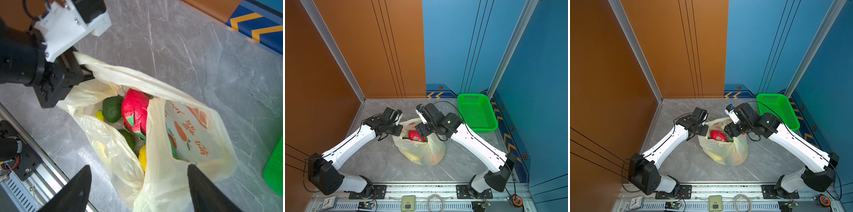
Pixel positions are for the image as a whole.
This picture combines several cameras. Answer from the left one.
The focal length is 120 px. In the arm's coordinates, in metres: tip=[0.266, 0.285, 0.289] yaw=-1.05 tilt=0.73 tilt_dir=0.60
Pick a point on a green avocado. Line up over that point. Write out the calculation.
Green avocado: at (111, 110)
Going straight down, the gripper lands at: (145, 144)
Offset right in the image ≈ -0.090 m
Offset up in the image ≈ 0.092 m
Image right, in the arm's axes = (cos(yaw), sin(yaw)) = (cos(-1.05), sin(-1.05)) = (0.498, -0.867)
Image up, in the arm's axes = (-sin(yaw), cos(yaw)) = (0.867, 0.498)
Move = offset right × image right + offset up × image up = -0.090 × (0.498, -0.867) + 0.092 × (0.867, 0.498) = (0.035, 0.124) m
Target = tip + move = (0.266, 0.285) + (0.035, 0.124) = (0.301, 0.409) m
Length of the move = √(0.035² + 0.124²) = 0.129 m
Lined up to begin with (within 0.02 m)? 0.129 ≥ 0.02, so no
